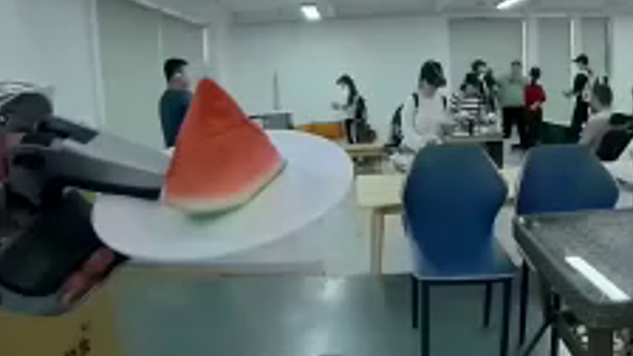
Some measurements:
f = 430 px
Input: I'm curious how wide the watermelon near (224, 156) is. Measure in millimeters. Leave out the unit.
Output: 65
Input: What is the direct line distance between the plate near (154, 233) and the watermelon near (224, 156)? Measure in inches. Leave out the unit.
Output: 2.2
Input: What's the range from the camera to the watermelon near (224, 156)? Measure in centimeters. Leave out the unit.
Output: 23.2
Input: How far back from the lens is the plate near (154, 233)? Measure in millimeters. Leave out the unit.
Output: 214
